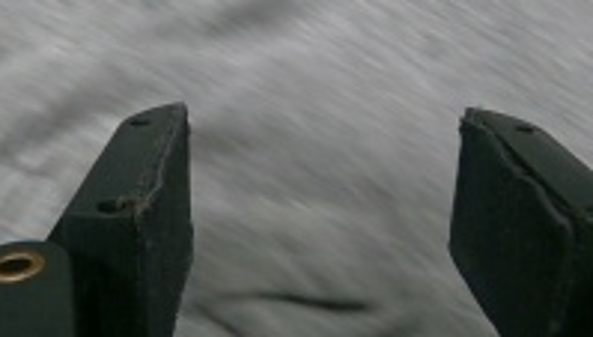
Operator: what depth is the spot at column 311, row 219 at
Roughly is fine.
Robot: From the lens, the spot at column 311, row 219 is about 14 centimeters away.
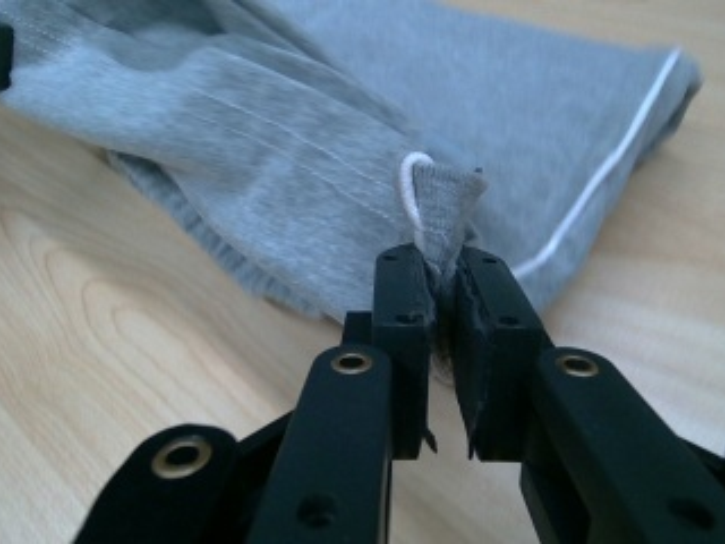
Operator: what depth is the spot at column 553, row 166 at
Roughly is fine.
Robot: From the lens, the spot at column 553, row 166 is about 17 centimeters away.
